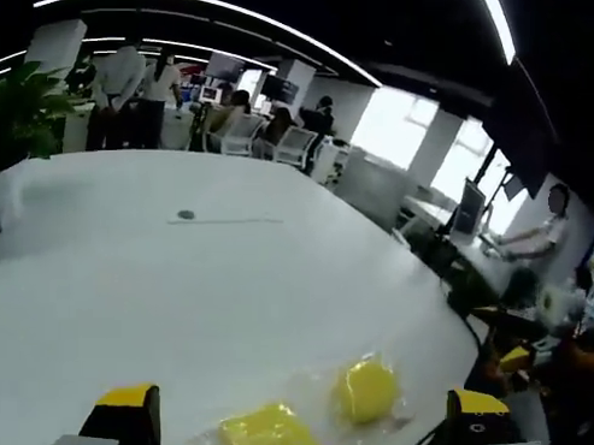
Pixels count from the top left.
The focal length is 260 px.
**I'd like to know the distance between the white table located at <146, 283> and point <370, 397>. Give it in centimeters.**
Approximately 33.2 centimeters.

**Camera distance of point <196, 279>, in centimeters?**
Approximately 35.8 centimeters.

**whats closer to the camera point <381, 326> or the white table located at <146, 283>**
The white table located at <146, 283>.

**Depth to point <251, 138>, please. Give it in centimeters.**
Approximately 279.5 centimeters.

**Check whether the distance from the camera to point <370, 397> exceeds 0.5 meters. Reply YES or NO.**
NO.

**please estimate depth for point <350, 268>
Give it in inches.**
Approximately 22.1 inches.

